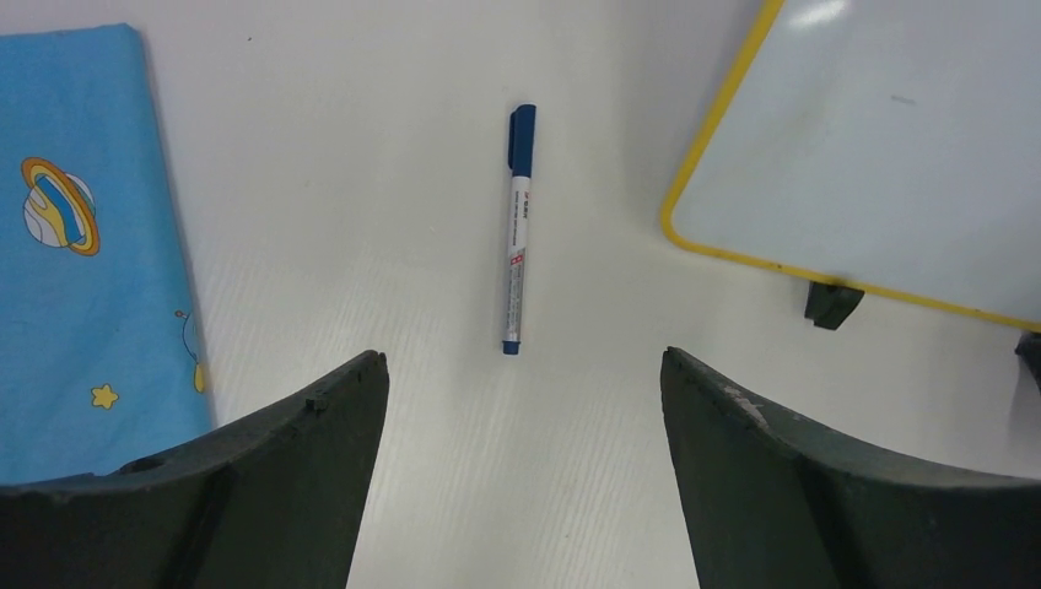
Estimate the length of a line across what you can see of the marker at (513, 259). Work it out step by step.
Real span: about 14.0 cm
Endpoints: (507, 354), (523, 104)
Span in the image = sqrt((523 - 507)^2 + (354 - 104)^2) = 251 px
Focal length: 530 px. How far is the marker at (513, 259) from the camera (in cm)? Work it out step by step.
Depth = focal length * real span / span in the image = 530 * 14.0 / 251 = 29.6 cm
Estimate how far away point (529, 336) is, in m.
0.303
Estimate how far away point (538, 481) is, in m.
0.300
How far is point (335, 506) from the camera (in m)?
0.109
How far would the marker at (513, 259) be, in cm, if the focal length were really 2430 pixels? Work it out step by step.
Depth = focal length * real span / span in the image = 2430 * 14.0 / 251 = 135.5 cm
